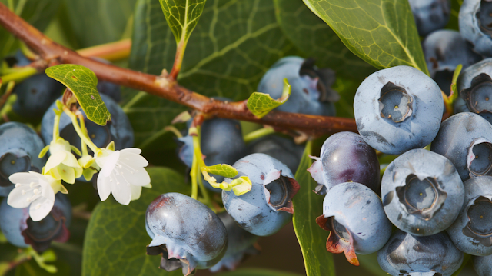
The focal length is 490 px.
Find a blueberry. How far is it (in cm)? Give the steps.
Location: (93, 129)
Edges: (41, 126), (132, 128)
Apparent size = √((132 - 41)² + (128 - 126)²) = 91 px
Real size ≈ 1.7 cm
Distance = focal length × real size / apparent size = 490 × 1.7 / 91 = 9.2 cm
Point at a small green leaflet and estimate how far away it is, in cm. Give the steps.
Location: (82, 90)
Edges: (61, 64), (108, 120)
Apparent size = √((108 - 61)² + (120 - 64)²) = 73 px
Real size ≈ 1.1 cm
Distance = focal length × real size / apparent size = 490 × 1.1 / 73 = 7.4 cm
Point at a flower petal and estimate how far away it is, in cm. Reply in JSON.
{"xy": [121, 190], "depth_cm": 8.2}
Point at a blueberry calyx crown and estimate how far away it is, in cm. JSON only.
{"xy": [338, 238], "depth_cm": 7.6}
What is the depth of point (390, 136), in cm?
7.4
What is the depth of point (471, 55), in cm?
9.4
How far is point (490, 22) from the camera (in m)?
0.09
